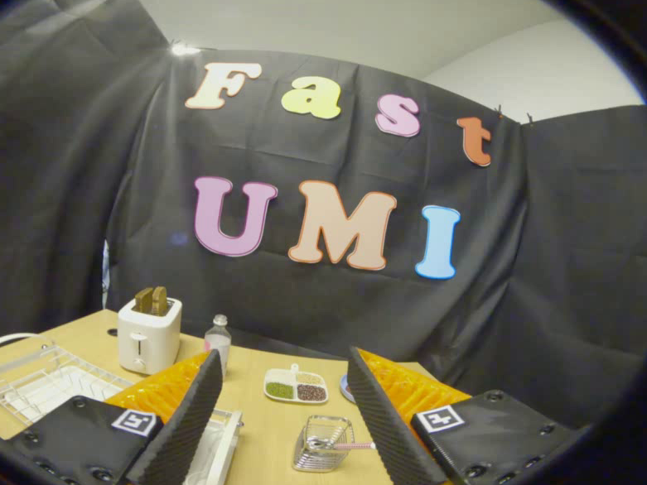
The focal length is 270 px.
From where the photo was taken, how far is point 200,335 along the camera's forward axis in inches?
36.24

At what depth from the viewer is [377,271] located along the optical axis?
0.987m

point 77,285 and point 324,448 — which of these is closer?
point 324,448

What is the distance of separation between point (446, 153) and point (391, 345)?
94.5 cm

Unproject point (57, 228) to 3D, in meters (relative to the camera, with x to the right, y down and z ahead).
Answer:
(-0.967, -0.070, 0.632)

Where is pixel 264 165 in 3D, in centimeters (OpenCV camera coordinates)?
(-21.9, -33.9, 98.7)

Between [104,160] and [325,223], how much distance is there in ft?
3.195

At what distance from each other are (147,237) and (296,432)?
0.957 metres

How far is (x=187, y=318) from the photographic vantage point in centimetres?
92.3

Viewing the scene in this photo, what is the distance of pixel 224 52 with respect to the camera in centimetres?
101.6

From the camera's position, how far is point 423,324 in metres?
0.948

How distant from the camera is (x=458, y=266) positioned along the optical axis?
1014 mm

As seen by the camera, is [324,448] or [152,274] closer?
[324,448]

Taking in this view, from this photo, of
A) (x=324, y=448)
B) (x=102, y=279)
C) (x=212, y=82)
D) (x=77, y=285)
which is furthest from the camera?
(x=212, y=82)

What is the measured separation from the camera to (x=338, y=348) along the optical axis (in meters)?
0.951

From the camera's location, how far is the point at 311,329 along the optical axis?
953 mm

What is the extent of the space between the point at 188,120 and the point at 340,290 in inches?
40.91

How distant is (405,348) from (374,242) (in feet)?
1.579

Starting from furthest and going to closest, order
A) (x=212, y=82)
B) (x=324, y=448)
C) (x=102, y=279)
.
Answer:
(x=212, y=82)
(x=102, y=279)
(x=324, y=448)

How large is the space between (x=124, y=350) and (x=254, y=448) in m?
0.371

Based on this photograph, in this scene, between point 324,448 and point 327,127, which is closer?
point 324,448

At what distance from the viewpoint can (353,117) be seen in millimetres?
1036

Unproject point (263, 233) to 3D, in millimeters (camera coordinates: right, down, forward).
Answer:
(-215, -37, 966)
